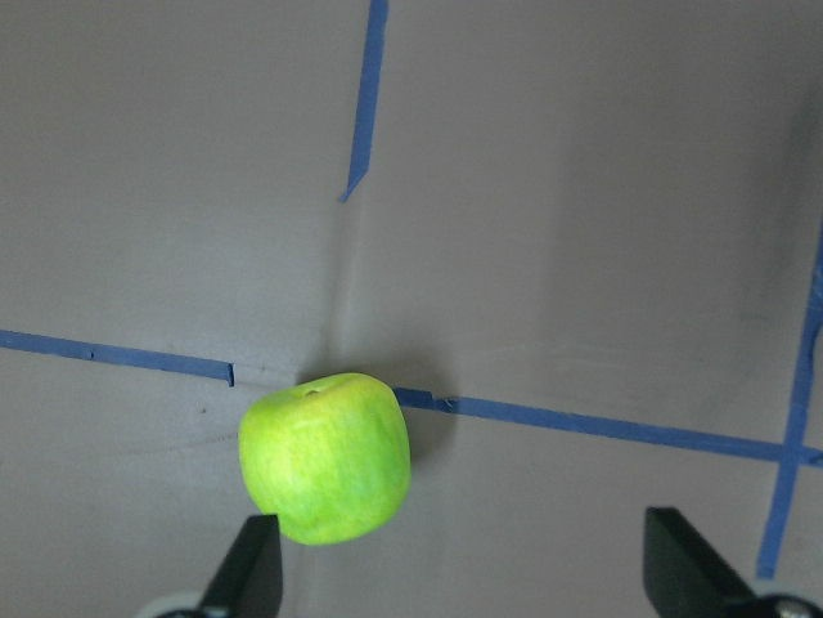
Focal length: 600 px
Question: Distance from the end of the fingers to the apple near (x=324, y=443), please.
Answer: 10.9 cm.

